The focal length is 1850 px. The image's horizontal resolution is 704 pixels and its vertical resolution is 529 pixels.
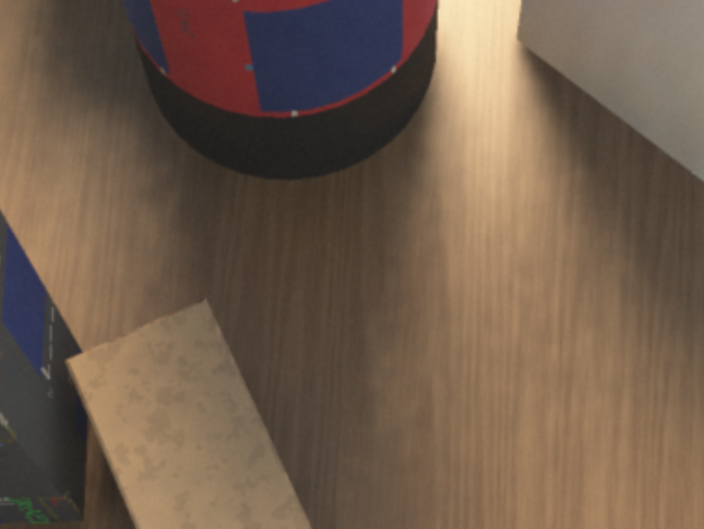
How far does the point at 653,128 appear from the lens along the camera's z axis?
459 millimetres

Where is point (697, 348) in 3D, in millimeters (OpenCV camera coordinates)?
(83, 20, 448)

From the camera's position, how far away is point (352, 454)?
1.450ft

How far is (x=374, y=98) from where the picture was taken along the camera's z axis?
435 millimetres

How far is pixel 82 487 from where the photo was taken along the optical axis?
43.6cm

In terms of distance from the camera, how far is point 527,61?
47.4 centimetres

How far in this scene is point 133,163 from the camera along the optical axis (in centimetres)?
46.7

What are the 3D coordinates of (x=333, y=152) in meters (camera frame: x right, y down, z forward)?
(-0.005, -0.027, 0.453)

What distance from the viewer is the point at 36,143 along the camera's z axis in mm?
470

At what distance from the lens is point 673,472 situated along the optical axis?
1.440 feet

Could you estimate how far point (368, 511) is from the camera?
0.438 m
